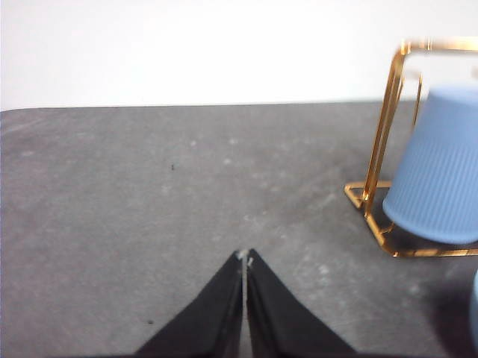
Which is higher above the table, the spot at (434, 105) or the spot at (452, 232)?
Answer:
spot at (434, 105)
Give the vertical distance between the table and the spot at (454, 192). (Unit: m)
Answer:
0.086
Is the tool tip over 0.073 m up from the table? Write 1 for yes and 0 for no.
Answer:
1.
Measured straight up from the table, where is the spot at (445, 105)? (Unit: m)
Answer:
0.147
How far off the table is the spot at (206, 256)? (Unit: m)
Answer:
0.000
